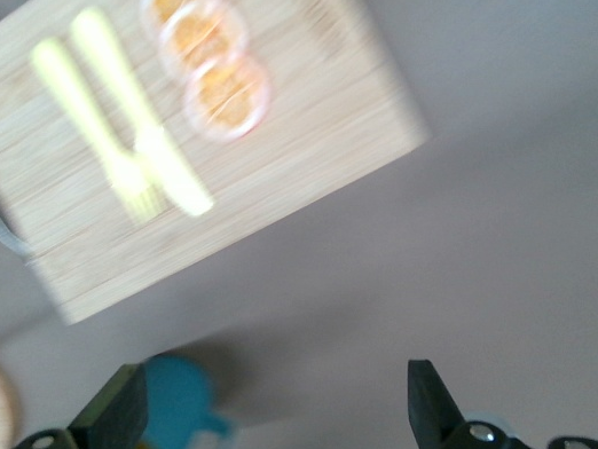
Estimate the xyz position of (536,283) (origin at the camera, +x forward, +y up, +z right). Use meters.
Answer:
(0.340, -0.046, 0.184)

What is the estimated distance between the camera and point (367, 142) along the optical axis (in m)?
0.323

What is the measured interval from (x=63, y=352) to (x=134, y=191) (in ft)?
0.557

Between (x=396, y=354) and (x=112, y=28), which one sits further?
(x=396, y=354)

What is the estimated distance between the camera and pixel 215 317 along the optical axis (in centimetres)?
37.8

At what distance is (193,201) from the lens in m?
0.342

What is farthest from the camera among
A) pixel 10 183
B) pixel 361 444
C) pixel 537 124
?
pixel 361 444

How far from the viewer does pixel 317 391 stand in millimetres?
381

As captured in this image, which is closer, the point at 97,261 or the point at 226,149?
the point at 226,149

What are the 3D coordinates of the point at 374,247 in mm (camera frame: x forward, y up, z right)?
(353, -18, 60)

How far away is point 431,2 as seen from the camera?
308 mm

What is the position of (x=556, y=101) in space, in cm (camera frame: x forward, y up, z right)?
(31.0, 8.9, 18.5)

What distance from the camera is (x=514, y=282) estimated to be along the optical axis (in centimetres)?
34.2

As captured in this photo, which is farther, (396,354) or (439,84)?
(396,354)

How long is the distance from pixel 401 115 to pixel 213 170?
0.476 feet

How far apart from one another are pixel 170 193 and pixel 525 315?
29.3 centimetres

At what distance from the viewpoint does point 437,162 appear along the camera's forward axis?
0.331m

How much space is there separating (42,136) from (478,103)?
1.090 ft

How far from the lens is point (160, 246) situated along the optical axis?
0.354m

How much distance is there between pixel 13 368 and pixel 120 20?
32.0 centimetres

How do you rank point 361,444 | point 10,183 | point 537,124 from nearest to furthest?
point 537,124, point 10,183, point 361,444

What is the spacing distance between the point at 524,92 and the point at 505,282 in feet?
0.473

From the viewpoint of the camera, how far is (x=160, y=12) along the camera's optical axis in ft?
1.036
